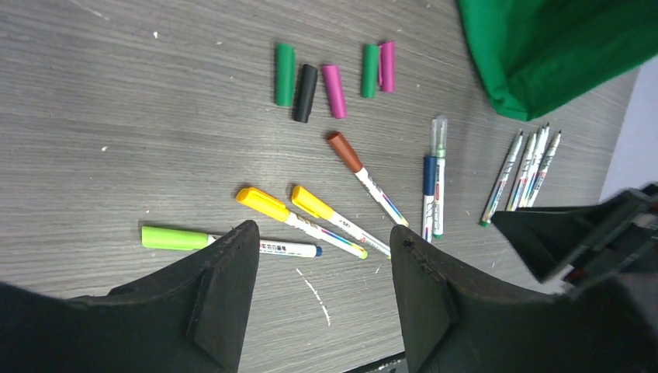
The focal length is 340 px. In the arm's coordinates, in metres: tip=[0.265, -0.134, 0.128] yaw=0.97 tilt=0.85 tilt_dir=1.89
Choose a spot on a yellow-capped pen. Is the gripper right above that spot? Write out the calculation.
Yellow-capped pen: at (252, 197)
Going straight down, the gripper lands at: (235, 184)
Offset right in the picture ≈ 0.008 m
Offset up in the picture ≈ -0.009 m
Picture right, in the arm's axes = (cos(yaw), sin(yaw)) = (cos(0.97), sin(0.97)) = (0.565, 0.825)
Picture up, in the arm's axes = (-sin(yaw), cos(yaw)) = (-0.825, 0.565)
Move = offset right × picture right + offset up × picture up = 0.008 × (0.565, 0.825) + (-0.009) × (-0.825, 0.565) = (0.012, 0.002) m
Goal = tip + move = (0.265, -0.134) + (0.012, 0.002) = (0.277, -0.132) m
Distance to move = √(0.012² + 0.002²) = 0.012 m
Lined up (within 0.02 m)? 0.012 < 0.02, so yes
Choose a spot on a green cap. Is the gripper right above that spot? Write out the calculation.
Green cap: at (371, 50)
Going straight down, the gripper lands at: (235, 184)
Offset right in the picture ≈ 0.113 m
Offset up in the picture ≈ 0.099 m
Picture right, in the arm's axes = (cos(yaw), sin(yaw)) = (cos(0.97), sin(0.97)) = (0.565, 0.825)
Picture up, in the arm's axes = (-sin(yaw), cos(yaw)) = (-0.825, 0.565)
Move = offset right × picture right + offset up × picture up = 0.113 × (0.565, 0.825) + 0.099 × (-0.825, 0.565) = (-0.018, 0.149) m
Goal = tip + move = (0.265, -0.134) + (-0.018, 0.149) = (0.247, 0.015) m
Distance to move = √((-0.018)² + 0.149²) = 0.150 m
Lined up (within 0.02 m)? 0.150 ≥ 0.02, so no
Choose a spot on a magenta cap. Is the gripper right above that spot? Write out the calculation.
Magenta cap: at (330, 70)
Going straight down, the gripper lands at: (235, 184)
Offset right in the picture ≈ 0.073 m
Offset up in the picture ≈ 0.081 m
Picture right, in the arm's axes = (cos(yaw), sin(yaw)) = (cos(0.97), sin(0.97)) = (0.565, 0.825)
Picture up, in the arm's axes = (-sin(yaw), cos(yaw)) = (-0.825, 0.565)
Move = offset right × picture right + offset up × picture up = 0.073 × (0.565, 0.825) + 0.081 × (-0.825, 0.565) = (-0.026, 0.106) m
Goal = tip + move = (0.265, -0.134) + (-0.026, 0.106) = (0.239, -0.028) m
Distance to move = √((-0.026)² + 0.106²) = 0.109 m
Lined up (within 0.02 m)? 0.109 ≥ 0.02, so no
